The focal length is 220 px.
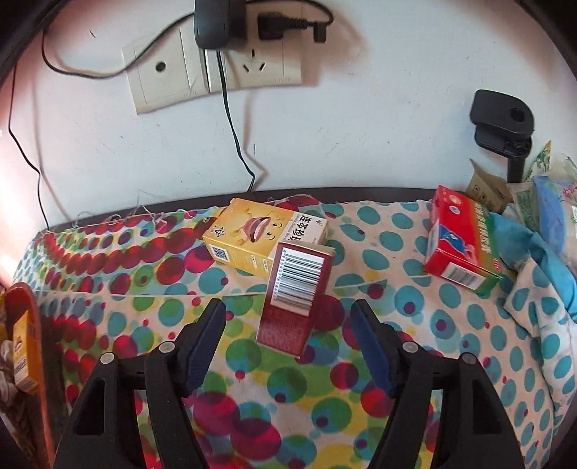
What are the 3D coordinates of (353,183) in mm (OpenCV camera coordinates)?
(70, -64, 219)

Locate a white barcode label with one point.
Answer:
[293, 299]

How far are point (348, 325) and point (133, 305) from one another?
161 millimetres

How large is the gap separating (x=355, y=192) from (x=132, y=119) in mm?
229

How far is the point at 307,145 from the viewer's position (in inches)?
7.28

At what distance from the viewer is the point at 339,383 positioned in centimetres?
10.6

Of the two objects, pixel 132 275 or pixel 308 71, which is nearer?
pixel 308 71

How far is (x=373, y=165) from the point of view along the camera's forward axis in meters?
0.20

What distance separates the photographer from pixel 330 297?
0.468 feet

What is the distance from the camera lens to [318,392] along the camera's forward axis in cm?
10.4

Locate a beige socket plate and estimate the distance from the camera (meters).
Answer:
(213, 69), 0.120 meters

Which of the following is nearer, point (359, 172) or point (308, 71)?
point (308, 71)

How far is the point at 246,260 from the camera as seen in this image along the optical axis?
145 millimetres

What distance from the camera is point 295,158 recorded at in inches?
7.65

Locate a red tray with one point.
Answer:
[23,299]

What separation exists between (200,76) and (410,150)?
0.674 ft

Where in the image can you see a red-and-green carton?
(463, 242)

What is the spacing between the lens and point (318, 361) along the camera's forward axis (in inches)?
4.58

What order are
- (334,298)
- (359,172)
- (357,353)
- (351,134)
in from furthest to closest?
(359,172) → (351,134) → (334,298) → (357,353)

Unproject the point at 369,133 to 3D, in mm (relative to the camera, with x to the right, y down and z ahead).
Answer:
(76, -103, 176)

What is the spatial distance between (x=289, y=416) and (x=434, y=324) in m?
0.11
